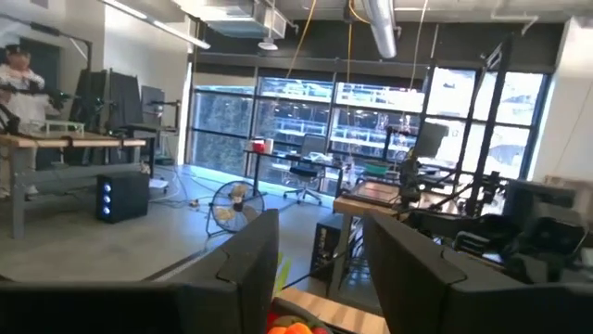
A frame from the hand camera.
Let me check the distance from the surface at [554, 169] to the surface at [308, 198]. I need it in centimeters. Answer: It's about 305.2 centimeters.
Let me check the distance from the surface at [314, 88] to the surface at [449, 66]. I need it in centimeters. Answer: It's about 188.2 centimeters.
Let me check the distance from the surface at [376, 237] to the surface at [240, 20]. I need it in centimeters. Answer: It's about 476.5 centimeters.
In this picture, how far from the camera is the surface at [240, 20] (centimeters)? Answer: I'd say 426.0 centimeters.
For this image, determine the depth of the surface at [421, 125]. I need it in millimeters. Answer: It's about 2809 millimeters away.
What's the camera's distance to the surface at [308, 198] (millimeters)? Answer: About 4588 millimeters.
